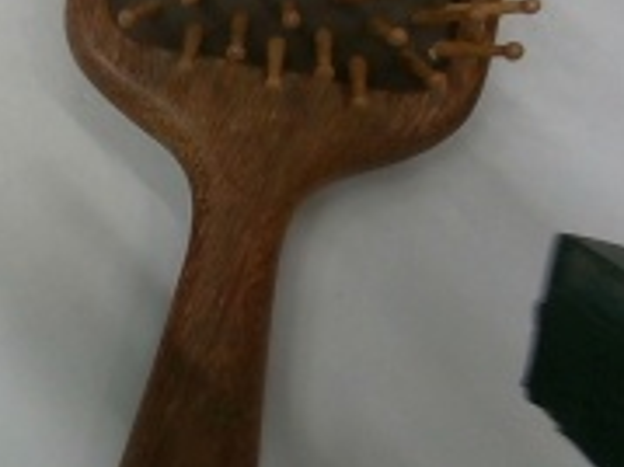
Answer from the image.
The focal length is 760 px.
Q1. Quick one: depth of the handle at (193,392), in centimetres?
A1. I'd say 12.1cm.

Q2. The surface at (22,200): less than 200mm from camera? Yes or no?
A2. yes

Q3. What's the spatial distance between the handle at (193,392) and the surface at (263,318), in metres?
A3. They're about 0.018m apart.

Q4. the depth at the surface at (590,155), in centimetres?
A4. That's 16.9cm.

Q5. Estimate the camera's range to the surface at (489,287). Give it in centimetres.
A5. Estimated at 16.1cm.

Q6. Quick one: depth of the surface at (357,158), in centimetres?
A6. Approximately 14.4cm.

